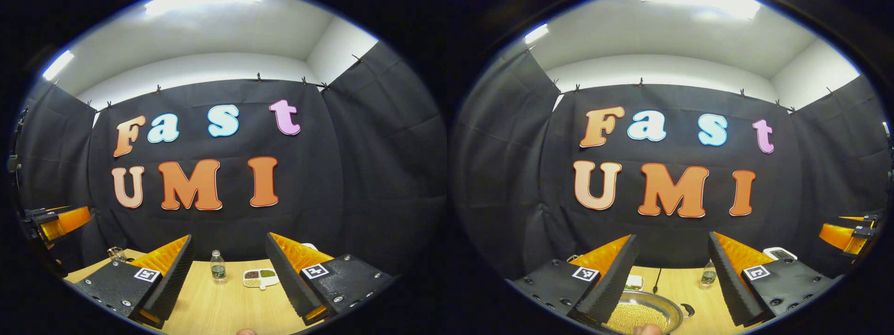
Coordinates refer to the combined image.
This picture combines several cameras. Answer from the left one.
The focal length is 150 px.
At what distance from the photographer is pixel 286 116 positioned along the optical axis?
2.664ft

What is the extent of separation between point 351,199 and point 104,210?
167.1 cm

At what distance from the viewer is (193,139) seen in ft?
2.712

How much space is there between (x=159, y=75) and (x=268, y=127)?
122.6 centimetres

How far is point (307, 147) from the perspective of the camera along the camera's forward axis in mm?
774

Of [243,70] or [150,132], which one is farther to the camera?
[243,70]

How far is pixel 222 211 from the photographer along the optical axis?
2.502ft

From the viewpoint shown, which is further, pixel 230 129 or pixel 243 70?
pixel 243 70

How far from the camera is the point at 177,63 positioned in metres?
1.130

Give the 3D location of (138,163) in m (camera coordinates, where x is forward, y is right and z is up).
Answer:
(0.832, -0.535, 0.034)

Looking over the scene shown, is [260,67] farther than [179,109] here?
Yes

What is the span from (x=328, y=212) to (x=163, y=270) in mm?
953

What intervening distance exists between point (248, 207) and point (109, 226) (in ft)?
3.368

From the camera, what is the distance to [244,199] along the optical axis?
762mm

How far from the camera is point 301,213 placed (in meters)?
0.724

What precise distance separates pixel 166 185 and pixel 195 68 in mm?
1223

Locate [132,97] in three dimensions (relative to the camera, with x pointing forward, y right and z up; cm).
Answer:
(102.5, -82.4, 72.5)

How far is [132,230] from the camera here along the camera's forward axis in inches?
30.97

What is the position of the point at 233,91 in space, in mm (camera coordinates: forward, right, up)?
(862, 62, 563)

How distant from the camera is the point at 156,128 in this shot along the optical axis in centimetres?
85.7

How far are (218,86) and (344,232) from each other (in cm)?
137.0
